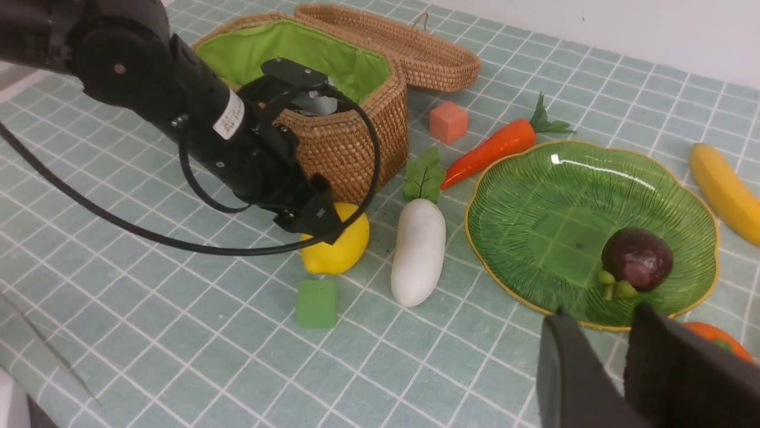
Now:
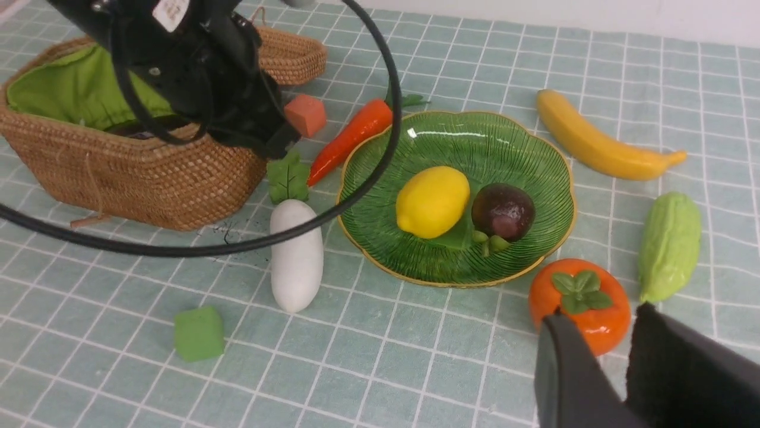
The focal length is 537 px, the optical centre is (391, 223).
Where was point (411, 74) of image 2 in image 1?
[560, 101]
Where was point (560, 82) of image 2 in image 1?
[719, 139]
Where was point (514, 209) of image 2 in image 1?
[652, 259]
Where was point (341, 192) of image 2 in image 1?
[471, 203]
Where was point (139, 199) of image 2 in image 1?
hidden
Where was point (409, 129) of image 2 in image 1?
[553, 155]
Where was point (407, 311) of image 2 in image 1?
[516, 334]
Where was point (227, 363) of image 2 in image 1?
[336, 338]
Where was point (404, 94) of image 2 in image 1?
[549, 119]
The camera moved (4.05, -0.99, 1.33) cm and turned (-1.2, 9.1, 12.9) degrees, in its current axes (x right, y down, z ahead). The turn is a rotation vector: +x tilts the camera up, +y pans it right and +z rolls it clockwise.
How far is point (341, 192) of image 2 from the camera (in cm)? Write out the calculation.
Same point in image 1: (471, 203)
Lens distortion: small
Corrected for the turn = (471, 203) rotated by (1.2, -9.1, -12.9) degrees = (378, 184)
Parallax in x = 378 - 341 = 37 px
Pixels from centre = 378 - 391 = -13 px
Depth = (focal length * move right - pixels from centre * move ahead) / parallax = (537 * 4.05 - (-13) * 1.33) / 37 = (2174.85 - (-17.29)) / 37 = 2192.14 / 37 = 59.2 cm
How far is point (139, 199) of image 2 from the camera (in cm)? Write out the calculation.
Same point in image 1: hidden, so can't triangulate
Depth by eye ≈ 56.5 cm
